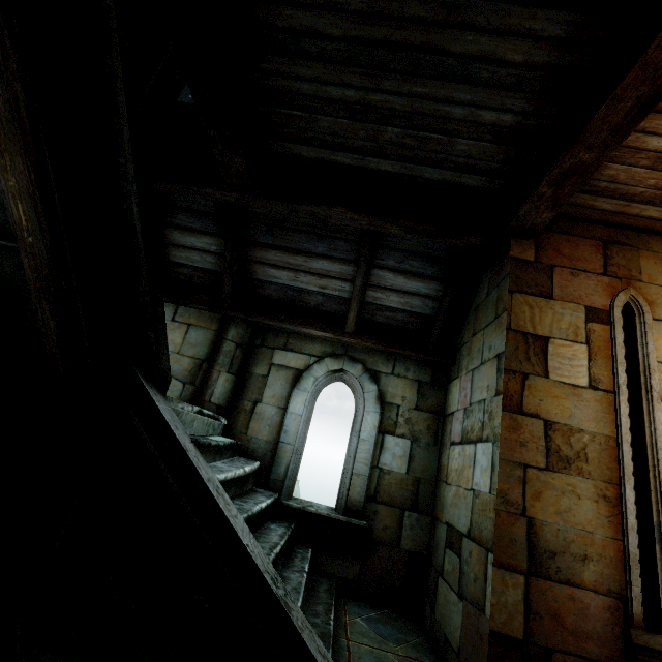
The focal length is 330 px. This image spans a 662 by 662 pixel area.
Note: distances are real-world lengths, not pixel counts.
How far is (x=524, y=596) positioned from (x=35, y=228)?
4.34 m

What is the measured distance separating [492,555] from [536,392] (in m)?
1.47

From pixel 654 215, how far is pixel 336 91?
354 centimetres

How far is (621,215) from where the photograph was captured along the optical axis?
360cm

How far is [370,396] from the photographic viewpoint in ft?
16.0

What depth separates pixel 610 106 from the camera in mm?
2350

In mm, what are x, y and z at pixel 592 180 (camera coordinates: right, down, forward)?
(2606, -1502, 3303)

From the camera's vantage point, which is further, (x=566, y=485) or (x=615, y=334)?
(x=615, y=334)

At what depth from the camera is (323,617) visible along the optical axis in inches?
121

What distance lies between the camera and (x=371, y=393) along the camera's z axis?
4.89m

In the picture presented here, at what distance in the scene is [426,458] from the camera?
15.1ft

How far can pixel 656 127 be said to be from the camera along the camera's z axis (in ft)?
9.00

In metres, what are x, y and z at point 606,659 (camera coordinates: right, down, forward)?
(2.05, 2.44, 2.46)

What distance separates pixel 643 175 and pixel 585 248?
793 millimetres

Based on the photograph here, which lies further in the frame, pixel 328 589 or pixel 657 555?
pixel 328 589

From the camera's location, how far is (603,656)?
2.47 meters

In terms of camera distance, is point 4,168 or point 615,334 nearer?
point 4,168

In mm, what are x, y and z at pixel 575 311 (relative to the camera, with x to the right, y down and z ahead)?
(2529, -198, 3422)

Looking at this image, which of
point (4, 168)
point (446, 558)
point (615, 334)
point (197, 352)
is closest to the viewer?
point (4, 168)

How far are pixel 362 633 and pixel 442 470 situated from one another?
1952mm

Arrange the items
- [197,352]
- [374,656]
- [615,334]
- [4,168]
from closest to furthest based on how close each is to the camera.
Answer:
1. [4,168]
2. [374,656]
3. [615,334]
4. [197,352]

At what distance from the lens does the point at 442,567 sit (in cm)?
366

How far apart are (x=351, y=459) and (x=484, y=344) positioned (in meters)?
2.35
